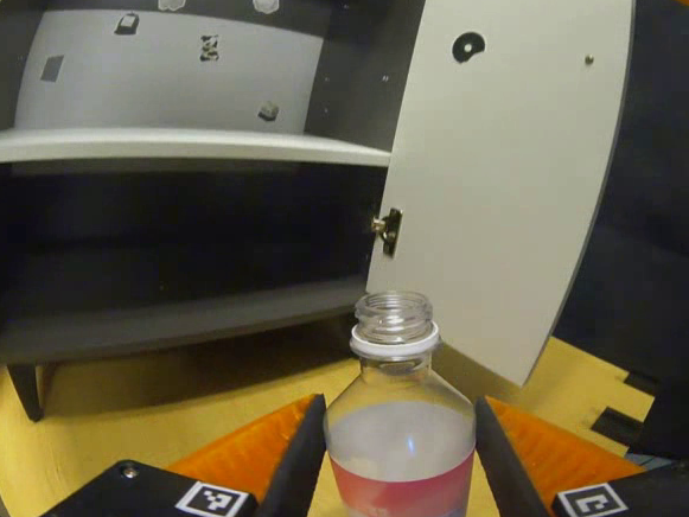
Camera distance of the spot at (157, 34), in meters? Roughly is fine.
0.42 meters
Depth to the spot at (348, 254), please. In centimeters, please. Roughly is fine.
52 centimeters
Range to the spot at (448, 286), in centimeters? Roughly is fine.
36 centimeters
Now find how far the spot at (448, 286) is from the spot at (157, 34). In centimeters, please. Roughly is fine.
56 centimeters
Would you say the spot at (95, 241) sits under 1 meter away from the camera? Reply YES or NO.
YES
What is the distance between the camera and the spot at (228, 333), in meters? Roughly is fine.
0.36 meters
